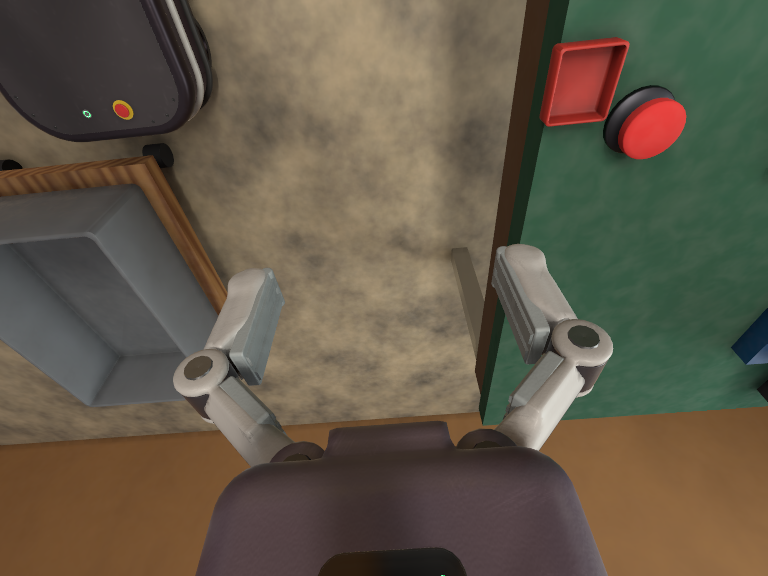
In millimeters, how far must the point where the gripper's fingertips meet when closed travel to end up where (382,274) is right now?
1620

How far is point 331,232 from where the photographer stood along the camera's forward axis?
5.138 feet

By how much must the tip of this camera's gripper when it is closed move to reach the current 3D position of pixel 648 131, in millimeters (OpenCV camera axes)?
(344, -199, 357)

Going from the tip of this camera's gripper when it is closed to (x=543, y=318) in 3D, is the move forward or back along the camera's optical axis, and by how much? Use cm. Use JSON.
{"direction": "back", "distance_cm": 2.9}

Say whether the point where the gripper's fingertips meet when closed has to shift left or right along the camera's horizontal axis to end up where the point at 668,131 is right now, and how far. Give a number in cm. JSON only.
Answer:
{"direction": "right", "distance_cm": 37.1}

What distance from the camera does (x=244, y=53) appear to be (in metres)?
1.108

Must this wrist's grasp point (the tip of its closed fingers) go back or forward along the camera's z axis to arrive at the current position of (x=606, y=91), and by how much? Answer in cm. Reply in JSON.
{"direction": "forward", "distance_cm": 35.2}

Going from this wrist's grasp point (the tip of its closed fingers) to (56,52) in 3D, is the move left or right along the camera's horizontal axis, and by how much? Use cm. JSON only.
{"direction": "left", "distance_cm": 77.5}

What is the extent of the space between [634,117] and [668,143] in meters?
0.066

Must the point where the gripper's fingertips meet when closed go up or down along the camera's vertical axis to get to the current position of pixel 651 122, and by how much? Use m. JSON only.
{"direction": "up", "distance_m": 0.207}

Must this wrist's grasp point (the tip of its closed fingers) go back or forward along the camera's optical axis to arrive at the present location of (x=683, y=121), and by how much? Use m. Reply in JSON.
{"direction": "forward", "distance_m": 0.351}

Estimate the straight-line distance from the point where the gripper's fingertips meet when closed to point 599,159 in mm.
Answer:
571

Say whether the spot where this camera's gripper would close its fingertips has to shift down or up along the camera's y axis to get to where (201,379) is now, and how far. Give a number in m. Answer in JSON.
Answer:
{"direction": "down", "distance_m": 0.026}

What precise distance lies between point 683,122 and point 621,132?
7.1 cm

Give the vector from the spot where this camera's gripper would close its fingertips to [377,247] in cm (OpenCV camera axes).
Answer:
(-2.9, -17.5, 150.8)

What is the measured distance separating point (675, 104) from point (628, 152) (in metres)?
0.068

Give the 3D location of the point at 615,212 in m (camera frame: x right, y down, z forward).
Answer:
(0.390, -0.127, 0.617)

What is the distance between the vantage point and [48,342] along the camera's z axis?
1398mm

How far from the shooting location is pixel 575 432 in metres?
2.525

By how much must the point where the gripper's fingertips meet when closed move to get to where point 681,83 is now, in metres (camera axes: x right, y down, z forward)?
(0.391, -0.264, 0.362)
